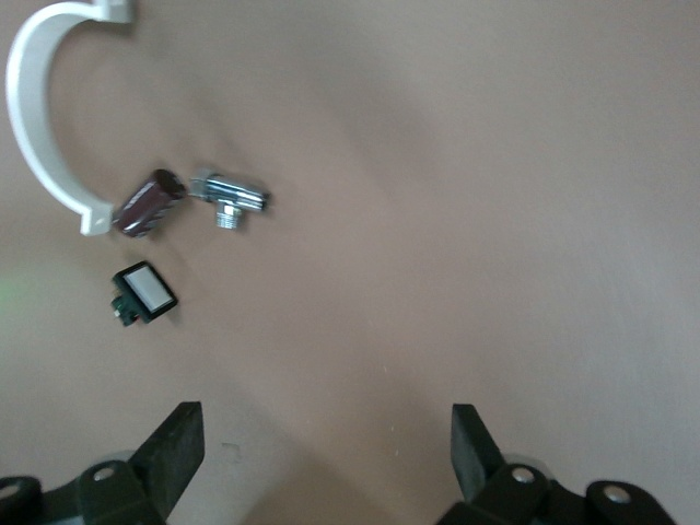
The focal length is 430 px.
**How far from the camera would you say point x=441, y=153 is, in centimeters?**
About 28.6 cm from the camera.

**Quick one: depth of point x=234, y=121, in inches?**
I'd say 12.6 in.

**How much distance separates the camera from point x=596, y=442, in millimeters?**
The camera is 319 mm from point x=596, y=442.

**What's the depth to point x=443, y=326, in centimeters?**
Estimated at 32.5 cm.

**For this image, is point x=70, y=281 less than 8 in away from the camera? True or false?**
False.

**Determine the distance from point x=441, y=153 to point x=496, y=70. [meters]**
roughly 0.059 m

